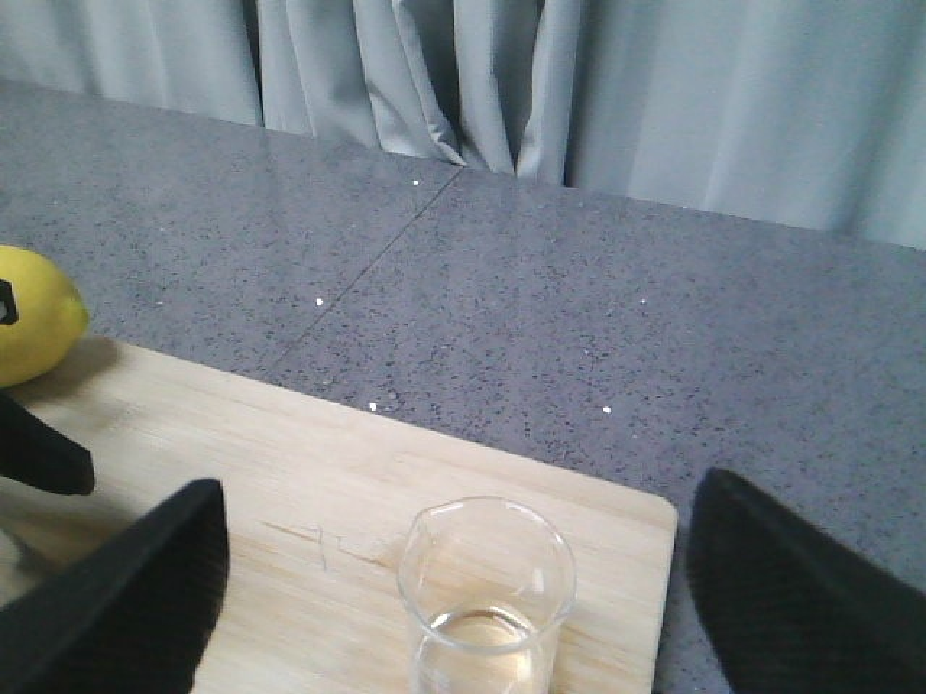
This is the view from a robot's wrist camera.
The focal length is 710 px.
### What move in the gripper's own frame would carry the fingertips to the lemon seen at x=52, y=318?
18.2 cm to the left, 3.5 cm down and 20.2 cm forward.

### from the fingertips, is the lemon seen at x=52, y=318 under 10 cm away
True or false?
False.

